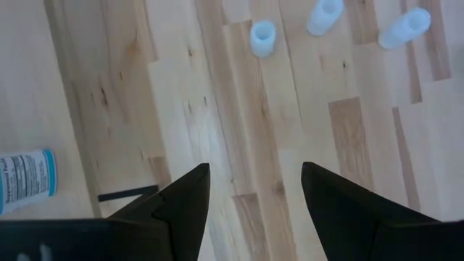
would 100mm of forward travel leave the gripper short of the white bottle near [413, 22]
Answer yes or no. yes
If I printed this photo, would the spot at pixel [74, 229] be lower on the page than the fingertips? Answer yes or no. Yes.
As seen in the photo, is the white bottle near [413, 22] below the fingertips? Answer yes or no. No.
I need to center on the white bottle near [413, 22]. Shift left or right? With the gripper as reference, the white bottle near [413, 22] sits to the right.
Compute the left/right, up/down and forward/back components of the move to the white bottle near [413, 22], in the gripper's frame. In the end effector's own frame, reaching the white bottle near [413, 22] takes a move of 207mm right, 85mm up and 215mm forward.
